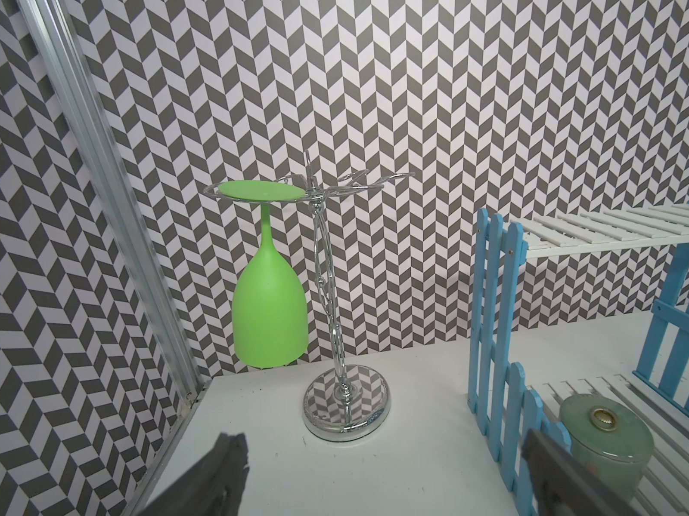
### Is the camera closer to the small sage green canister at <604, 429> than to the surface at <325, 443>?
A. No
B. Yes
B. Yes

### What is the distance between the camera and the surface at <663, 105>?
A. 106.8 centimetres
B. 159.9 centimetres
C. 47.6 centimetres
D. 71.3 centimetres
C. 47.6 centimetres

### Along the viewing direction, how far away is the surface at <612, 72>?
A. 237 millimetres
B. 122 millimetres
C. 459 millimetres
C. 459 millimetres

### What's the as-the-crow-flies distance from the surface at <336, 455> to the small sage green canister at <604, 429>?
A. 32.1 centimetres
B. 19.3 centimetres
A. 32.1 centimetres

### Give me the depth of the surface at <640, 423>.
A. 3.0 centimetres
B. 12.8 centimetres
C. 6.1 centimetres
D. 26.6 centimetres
D. 26.6 centimetres

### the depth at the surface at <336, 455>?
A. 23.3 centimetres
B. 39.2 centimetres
B. 39.2 centimetres

